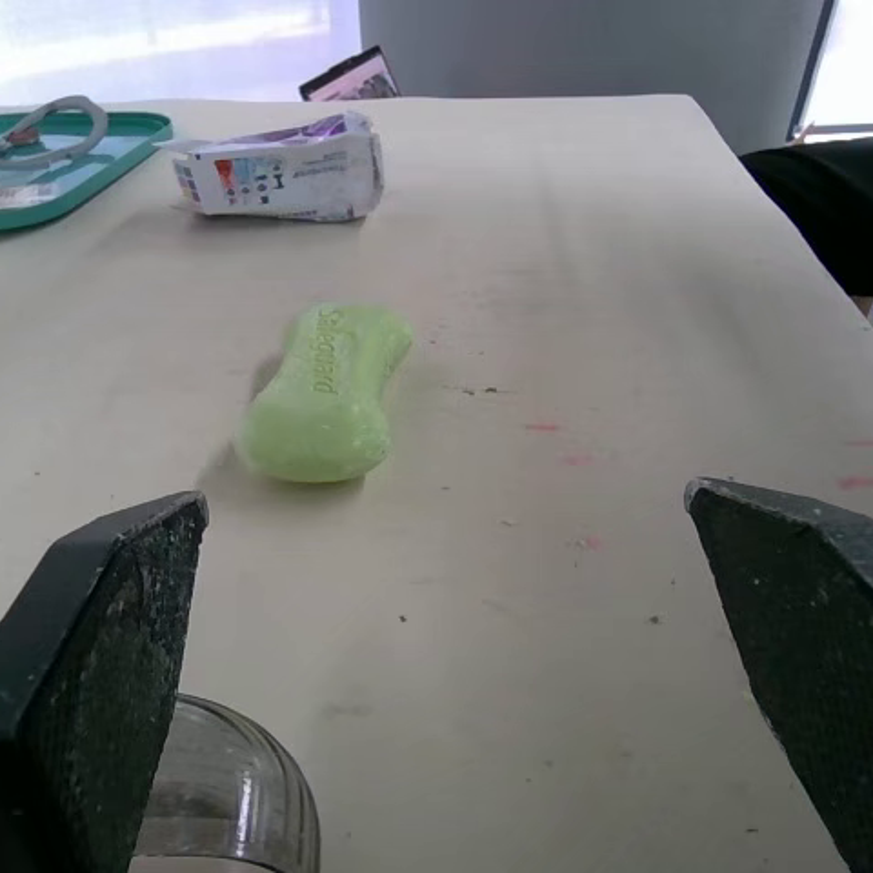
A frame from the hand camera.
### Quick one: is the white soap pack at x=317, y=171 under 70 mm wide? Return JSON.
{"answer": true}

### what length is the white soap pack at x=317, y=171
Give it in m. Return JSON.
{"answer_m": 0.112}

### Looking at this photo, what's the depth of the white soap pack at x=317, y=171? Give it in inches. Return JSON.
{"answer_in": 15.6}

